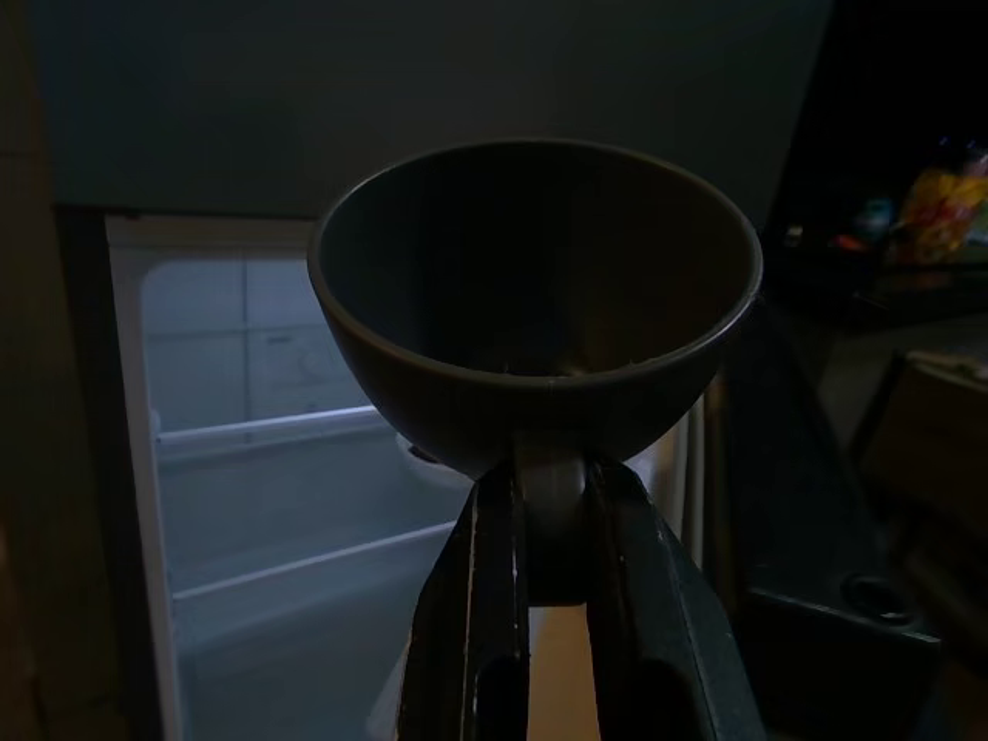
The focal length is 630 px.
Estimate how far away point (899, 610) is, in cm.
9.5
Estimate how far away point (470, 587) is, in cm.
7.3
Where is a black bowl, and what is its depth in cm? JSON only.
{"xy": [550, 289], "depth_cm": 17.7}
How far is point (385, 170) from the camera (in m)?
0.14
